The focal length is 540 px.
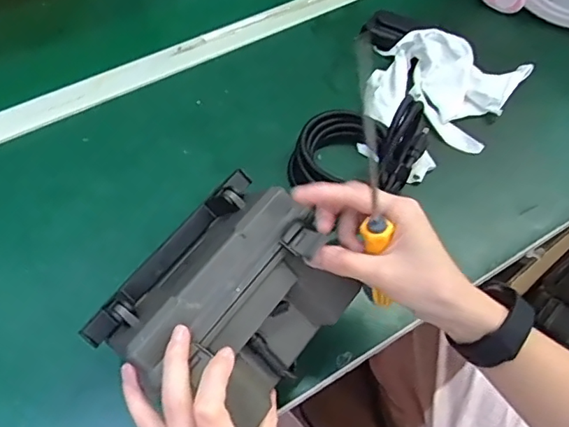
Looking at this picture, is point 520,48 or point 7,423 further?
point 520,48

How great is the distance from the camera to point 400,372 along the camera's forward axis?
76.6cm

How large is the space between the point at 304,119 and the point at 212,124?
0.345ft

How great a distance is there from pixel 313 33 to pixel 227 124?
168 mm

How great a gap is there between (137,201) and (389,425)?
74.3 cm

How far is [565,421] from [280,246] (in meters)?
0.269

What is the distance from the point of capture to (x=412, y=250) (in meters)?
0.385

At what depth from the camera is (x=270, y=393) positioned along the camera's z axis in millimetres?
406

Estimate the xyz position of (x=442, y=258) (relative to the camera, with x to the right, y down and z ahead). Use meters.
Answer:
(0.113, 0.032, 0.391)

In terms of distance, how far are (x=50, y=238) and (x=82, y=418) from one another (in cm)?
18.3

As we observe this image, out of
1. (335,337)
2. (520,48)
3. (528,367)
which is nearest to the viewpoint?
(528,367)

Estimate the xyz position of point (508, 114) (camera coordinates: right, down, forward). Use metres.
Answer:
(0.253, -0.112, 0.615)

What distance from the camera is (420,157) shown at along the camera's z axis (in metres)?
0.575

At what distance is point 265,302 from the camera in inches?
15.70

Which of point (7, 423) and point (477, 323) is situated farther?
point (7, 423)

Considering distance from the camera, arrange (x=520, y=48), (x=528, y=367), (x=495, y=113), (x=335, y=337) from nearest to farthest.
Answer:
(x=528, y=367) < (x=335, y=337) < (x=495, y=113) < (x=520, y=48)

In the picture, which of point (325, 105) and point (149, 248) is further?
point (325, 105)

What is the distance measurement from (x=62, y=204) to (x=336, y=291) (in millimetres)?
313

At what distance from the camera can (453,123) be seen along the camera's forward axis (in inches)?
23.99

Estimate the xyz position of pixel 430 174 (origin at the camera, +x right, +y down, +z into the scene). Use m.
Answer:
(0.155, -0.041, 0.577)

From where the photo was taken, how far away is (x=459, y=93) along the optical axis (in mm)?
628

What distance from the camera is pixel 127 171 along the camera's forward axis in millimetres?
584

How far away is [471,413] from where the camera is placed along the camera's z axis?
0.644 meters
